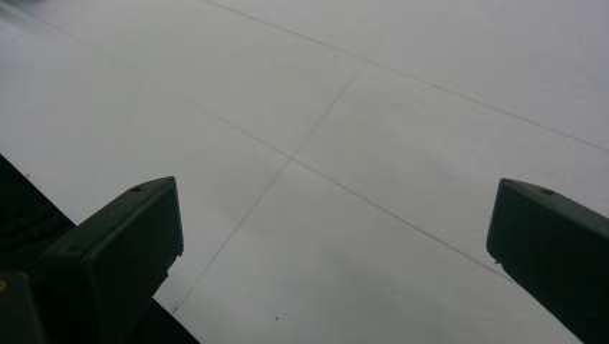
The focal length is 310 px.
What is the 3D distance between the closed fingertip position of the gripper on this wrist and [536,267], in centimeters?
6.3

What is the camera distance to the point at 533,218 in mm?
78

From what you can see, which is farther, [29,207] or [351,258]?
[29,207]

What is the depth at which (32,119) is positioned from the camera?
0.24 m

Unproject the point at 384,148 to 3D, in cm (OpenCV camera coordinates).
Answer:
(4.9, -1.4, 19.1)

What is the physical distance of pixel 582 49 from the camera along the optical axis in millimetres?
201

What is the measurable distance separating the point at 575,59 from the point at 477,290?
165mm

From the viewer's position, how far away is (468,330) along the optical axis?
0.470 feet

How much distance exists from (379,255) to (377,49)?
0.15 metres

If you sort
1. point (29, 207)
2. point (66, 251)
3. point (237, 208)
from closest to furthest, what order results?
point (66, 251)
point (237, 208)
point (29, 207)

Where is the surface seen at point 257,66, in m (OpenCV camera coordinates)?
(-0.035, -0.079, 0.236)

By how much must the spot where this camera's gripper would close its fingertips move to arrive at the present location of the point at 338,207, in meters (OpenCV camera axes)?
(0.011, 0.014, 0.066)

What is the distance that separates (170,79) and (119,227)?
20.7 centimetres

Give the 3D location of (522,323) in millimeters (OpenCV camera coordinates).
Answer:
(100, 69, 141)

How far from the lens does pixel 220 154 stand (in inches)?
8.12

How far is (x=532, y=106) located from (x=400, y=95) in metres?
0.08

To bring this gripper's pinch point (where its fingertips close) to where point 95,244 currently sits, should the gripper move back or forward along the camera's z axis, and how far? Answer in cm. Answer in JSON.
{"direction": "back", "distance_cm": 5.4}

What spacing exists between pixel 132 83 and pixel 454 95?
23.8 cm

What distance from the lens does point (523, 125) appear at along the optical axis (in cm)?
18.4

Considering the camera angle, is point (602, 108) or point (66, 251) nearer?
point (66, 251)

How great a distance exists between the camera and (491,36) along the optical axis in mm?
216

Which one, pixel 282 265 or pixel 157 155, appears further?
pixel 157 155

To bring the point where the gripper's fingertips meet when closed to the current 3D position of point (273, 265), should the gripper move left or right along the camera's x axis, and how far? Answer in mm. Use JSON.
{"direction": "left", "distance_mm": 25}

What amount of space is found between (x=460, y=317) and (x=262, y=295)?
9.7 cm

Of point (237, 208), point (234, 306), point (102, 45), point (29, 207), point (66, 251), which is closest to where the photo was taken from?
point (66, 251)

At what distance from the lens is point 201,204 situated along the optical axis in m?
0.19

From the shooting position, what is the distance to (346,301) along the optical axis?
0.513 ft
